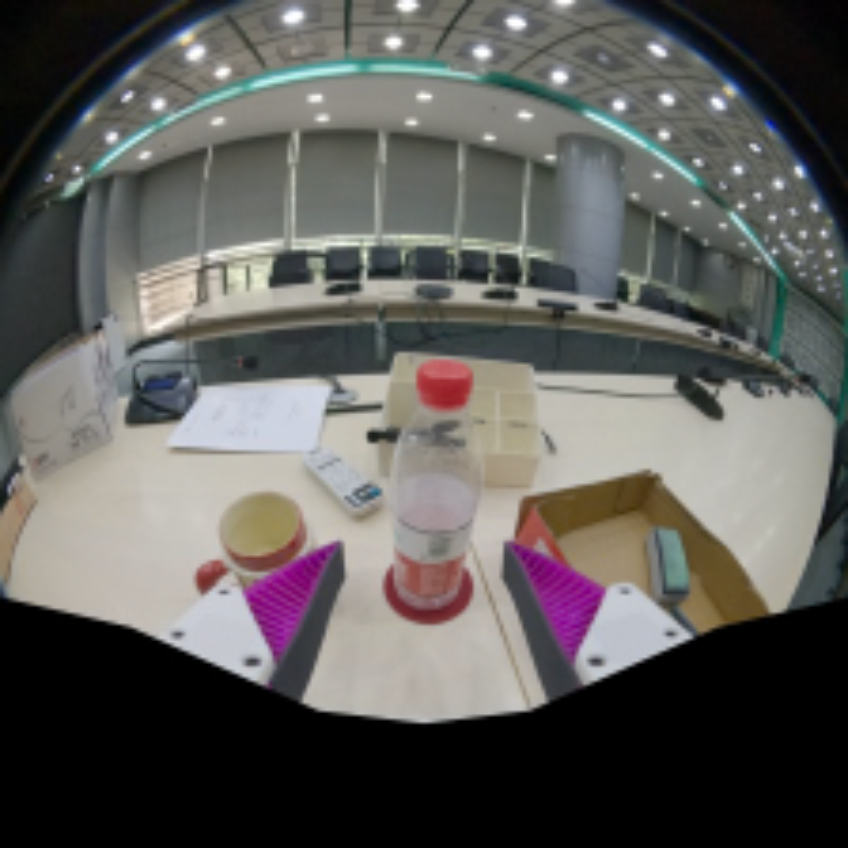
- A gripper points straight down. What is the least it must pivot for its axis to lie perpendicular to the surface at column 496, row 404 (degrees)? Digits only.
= 30
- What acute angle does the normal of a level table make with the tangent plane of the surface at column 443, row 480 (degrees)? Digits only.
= 15
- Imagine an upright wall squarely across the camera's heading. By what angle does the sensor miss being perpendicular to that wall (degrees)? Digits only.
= 59
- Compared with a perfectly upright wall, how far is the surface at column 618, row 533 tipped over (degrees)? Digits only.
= 90
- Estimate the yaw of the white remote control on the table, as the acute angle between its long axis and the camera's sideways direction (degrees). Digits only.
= 46
